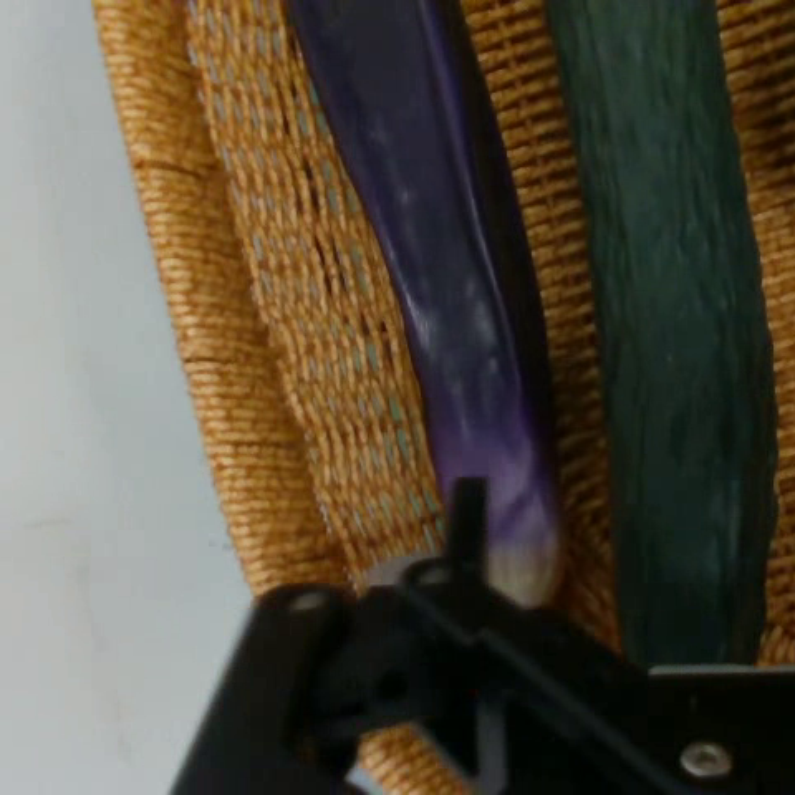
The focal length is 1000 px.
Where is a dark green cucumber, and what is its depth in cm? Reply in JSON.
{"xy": [681, 332], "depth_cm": 19.4}
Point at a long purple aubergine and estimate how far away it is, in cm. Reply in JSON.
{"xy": [448, 297], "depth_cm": 24.0}
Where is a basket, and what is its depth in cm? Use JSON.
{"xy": [232, 332], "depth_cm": 23.3}
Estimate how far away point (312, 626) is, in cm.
13.0
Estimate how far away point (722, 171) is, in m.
0.198
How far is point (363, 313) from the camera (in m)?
0.268
